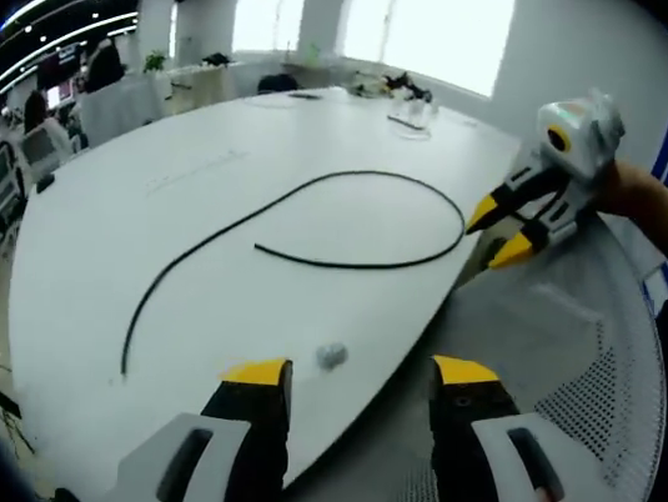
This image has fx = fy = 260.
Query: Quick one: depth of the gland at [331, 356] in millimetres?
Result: 286
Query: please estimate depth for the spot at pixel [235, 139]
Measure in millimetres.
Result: 706
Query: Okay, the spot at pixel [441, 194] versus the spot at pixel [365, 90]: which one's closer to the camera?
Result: spot at pixel [441, 194]
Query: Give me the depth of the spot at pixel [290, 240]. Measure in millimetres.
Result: 418
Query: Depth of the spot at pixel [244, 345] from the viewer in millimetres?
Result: 284
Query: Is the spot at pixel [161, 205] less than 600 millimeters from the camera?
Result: yep
